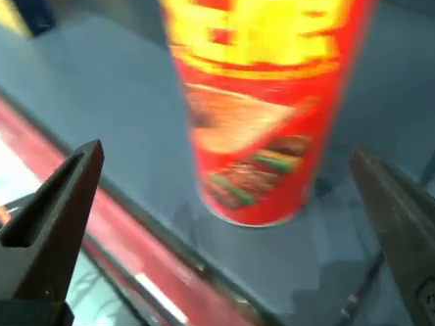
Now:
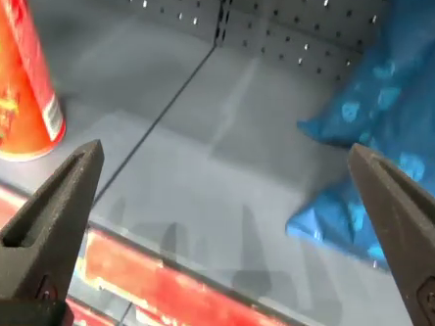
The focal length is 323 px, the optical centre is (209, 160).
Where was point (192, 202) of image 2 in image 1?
out of view
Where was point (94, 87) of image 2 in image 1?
hidden
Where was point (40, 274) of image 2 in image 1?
on the gripper
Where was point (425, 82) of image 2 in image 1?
out of view
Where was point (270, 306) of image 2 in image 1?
out of view
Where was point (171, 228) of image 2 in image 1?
out of view
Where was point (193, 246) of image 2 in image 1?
out of view
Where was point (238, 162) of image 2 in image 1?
out of view
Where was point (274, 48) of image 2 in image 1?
out of view
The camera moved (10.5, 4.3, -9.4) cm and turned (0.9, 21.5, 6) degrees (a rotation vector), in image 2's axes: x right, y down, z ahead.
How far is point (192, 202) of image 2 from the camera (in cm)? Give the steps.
In image 1: out of view, so can't triangulate
Estimated depth: about 28.4 cm
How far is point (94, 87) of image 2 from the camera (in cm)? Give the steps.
In image 1: hidden, so can't triangulate
Estimated depth: about 35.9 cm
